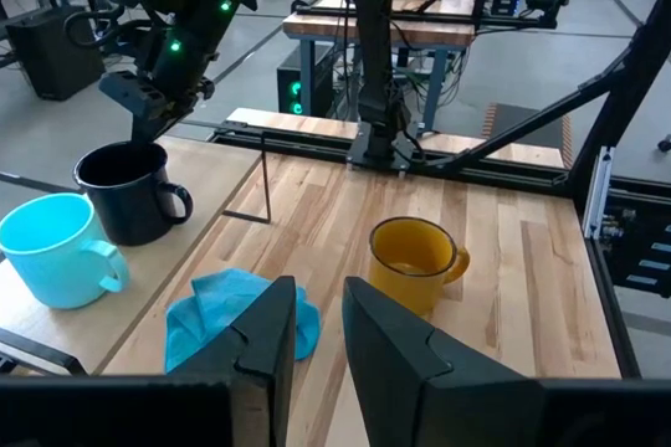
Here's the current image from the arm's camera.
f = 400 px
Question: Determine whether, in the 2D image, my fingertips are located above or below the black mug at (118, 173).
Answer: below

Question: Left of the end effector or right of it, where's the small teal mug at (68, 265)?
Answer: left

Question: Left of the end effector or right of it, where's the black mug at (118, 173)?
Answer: left

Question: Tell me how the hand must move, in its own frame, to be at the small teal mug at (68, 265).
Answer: left 0.209 m, down 0.100 m and forward 0.230 m

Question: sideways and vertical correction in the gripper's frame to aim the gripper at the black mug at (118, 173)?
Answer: left 0.212 m and down 0.047 m

